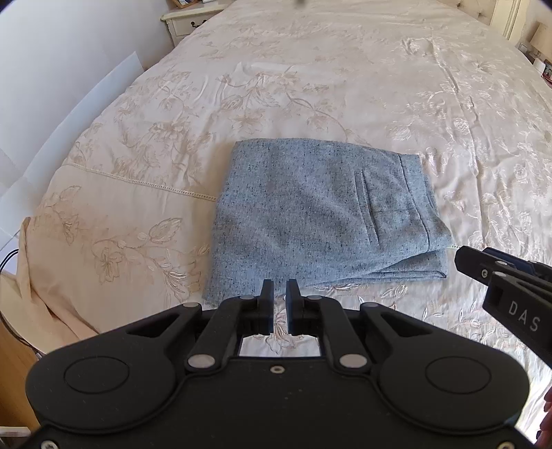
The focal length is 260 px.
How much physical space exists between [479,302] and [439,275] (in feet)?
0.283

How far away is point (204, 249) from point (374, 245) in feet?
0.719

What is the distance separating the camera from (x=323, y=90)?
47.8cm

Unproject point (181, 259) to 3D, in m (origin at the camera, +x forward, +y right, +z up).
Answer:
(0.331, -0.132, -0.045)

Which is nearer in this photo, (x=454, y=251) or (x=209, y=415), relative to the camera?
(x=209, y=415)

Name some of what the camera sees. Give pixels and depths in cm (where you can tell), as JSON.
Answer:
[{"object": "grey-blue speckled pants", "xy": [320, 214], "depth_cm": 31.7}, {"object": "white wall", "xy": [51, 69]}]

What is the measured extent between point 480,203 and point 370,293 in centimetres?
27.2

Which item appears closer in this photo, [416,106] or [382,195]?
[382,195]

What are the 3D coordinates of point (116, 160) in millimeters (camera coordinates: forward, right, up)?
(417, -317, 129)

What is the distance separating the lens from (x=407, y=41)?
0.644 metres

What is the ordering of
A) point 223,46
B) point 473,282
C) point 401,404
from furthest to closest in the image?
point 223,46 → point 473,282 → point 401,404

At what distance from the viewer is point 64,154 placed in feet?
2.802

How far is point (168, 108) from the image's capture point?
1.556ft

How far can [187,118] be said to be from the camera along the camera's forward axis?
0.457 meters

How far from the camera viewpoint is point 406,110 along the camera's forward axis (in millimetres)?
449

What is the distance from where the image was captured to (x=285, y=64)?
537 mm

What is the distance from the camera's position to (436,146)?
40.4cm

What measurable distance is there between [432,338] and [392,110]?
50.7cm
